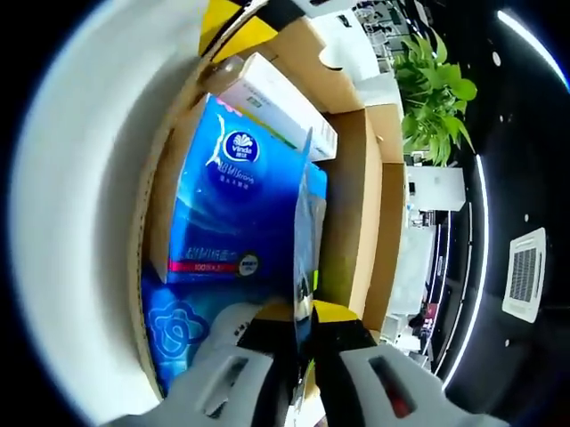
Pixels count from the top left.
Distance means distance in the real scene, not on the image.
Straight-line distance, pixel (287, 229) to pixel (234, 290): five centimetres.
The distance separating pixel (320, 77) and pixel (396, 167) is roughly twenty-two centimetres.
From the lens, pixel (215, 174) is about eight centimetres away.
The estimated distance from pixel (215, 174) to pixel (160, 329) is eight centimetres.
Relative to the camera, pixel (234, 290) sits at a depth of ten centimetres.
In terms of distance to the camera, between pixel (160, 329) and pixel (320, 77) the larger belongs to pixel (320, 77).
As for pixel (216, 229) and pixel (396, 167), the farther away is pixel (396, 167).
